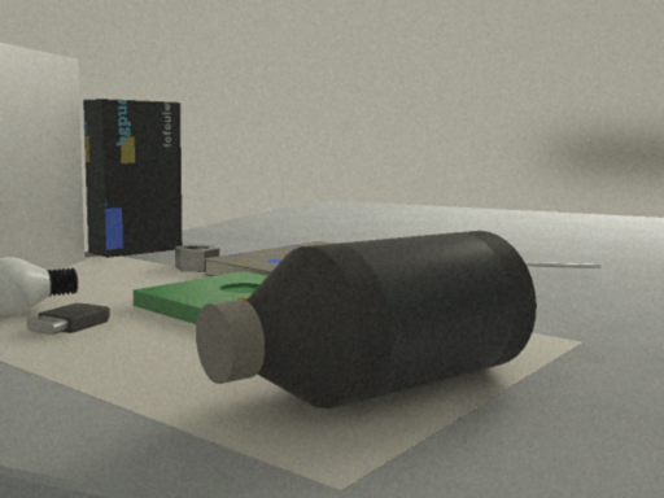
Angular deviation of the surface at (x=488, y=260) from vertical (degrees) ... 47°
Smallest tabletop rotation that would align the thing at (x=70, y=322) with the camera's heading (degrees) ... 25°
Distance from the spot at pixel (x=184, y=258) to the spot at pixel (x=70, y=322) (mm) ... 186 millimeters
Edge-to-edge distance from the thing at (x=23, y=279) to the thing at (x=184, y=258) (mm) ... 127 millimeters
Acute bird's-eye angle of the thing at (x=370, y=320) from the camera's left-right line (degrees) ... 36°
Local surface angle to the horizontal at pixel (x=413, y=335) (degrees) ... 89°
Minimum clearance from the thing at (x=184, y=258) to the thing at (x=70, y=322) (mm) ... 147 millimeters
